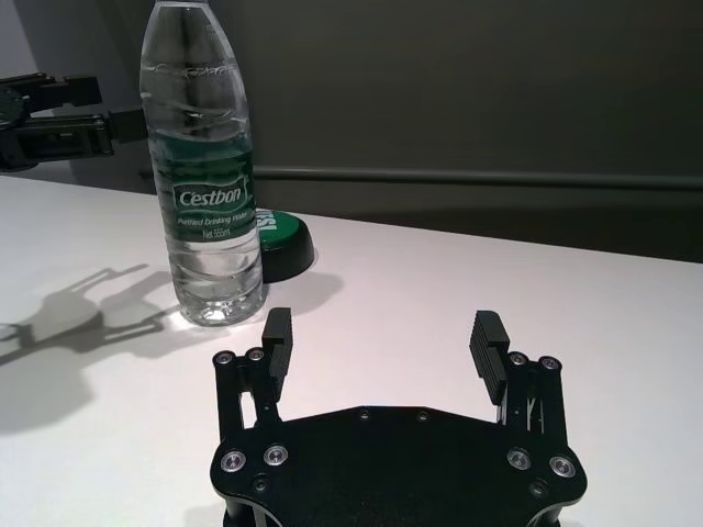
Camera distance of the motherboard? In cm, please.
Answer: not in frame
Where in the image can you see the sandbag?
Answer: not in view
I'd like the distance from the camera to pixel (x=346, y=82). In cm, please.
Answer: ~81.6 cm
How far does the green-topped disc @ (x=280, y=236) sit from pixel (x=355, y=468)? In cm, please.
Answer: ~28.4 cm
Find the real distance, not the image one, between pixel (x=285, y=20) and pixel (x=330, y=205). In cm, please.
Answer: ~36.8 cm
